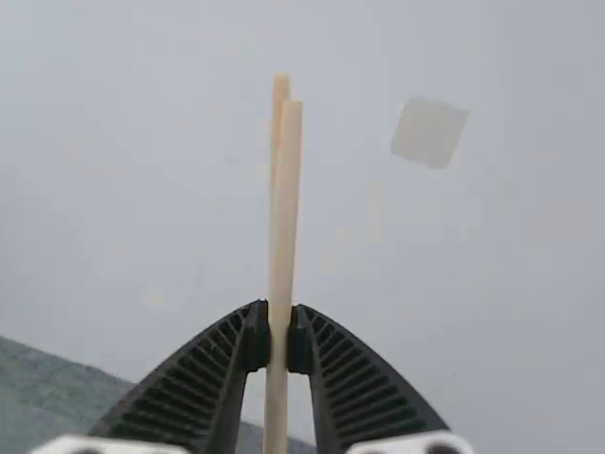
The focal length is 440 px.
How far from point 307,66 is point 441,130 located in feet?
0.465

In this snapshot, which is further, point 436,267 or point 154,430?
point 436,267

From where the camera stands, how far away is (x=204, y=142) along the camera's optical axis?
1.522ft

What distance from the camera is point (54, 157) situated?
20.00 inches

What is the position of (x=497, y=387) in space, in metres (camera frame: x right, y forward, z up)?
(0.199, 0.446, -0.163)

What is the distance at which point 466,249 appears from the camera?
0.427m

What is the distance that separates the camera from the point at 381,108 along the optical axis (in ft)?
1.373

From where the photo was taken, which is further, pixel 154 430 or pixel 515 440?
pixel 515 440

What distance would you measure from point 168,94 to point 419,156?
0.264 metres

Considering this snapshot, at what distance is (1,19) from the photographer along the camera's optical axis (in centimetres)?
48.3

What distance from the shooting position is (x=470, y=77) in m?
0.397

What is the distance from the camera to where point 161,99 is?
18.27 inches

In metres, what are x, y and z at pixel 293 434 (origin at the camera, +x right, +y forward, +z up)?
(-0.010, 0.497, -0.233)

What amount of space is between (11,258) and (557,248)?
24.29 inches

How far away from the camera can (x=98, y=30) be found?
1.519 feet

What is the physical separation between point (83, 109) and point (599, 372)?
0.597m

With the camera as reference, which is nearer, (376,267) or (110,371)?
(376,267)

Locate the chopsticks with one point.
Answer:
(284, 197)
